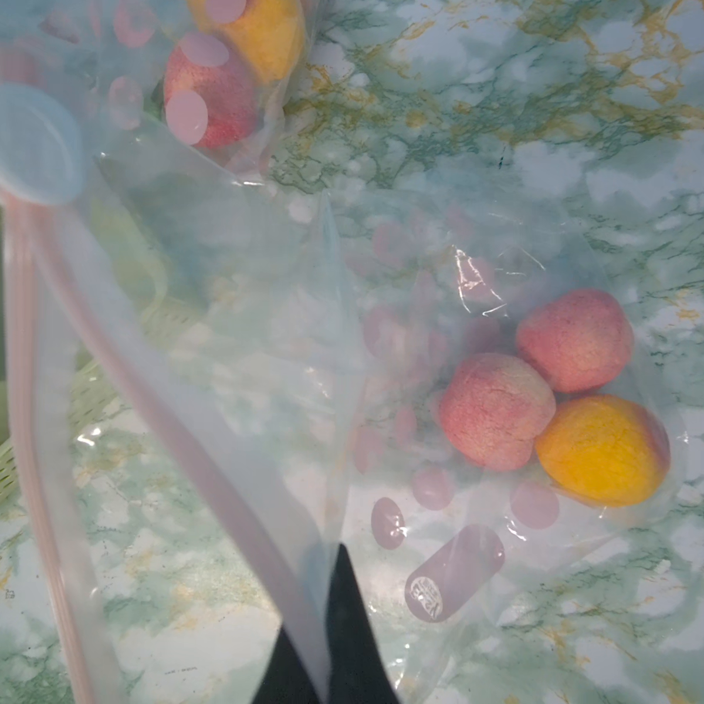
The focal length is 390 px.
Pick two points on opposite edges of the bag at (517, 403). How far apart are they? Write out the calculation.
Physical span ~ 21.5 cm
Edges: (353, 457), (650, 361)
Apparent span = sqrt((650 - 353)**2 + (457 - 361)**2) = 312 px
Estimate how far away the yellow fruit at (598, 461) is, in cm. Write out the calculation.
Physical span ~ 5.8 cm
Edges: (577, 494), (636, 404)
Apparent span = sqrt((636 - 577)**2 + (494 - 404)**2) = 108 px
Depth = focal length * physical span / apparent span = 390 * 5.8 / 108 = 20.9 cm
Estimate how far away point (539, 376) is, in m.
0.245
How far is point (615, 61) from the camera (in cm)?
29.0
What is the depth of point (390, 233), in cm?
30.5
